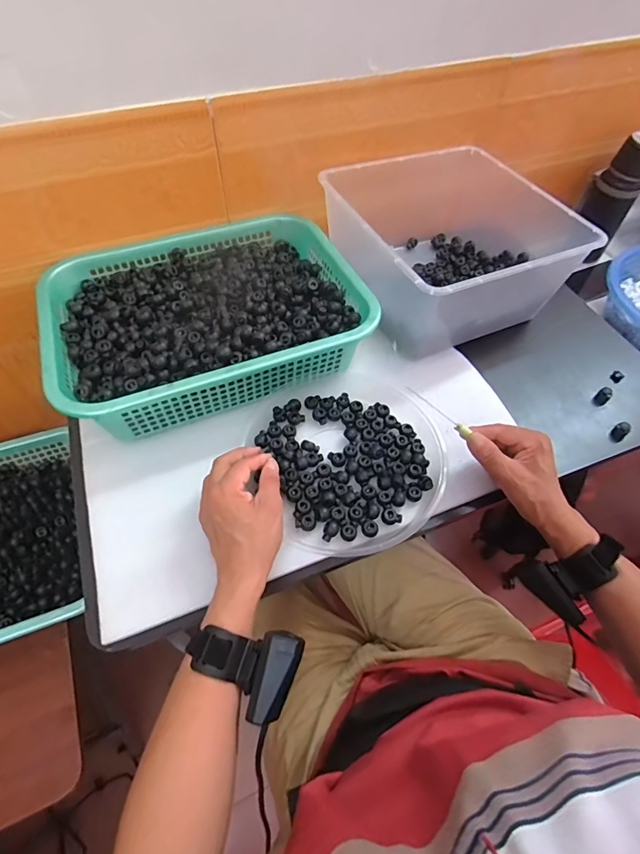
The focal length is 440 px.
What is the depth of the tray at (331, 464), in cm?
51.7
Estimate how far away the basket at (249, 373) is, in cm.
58.5
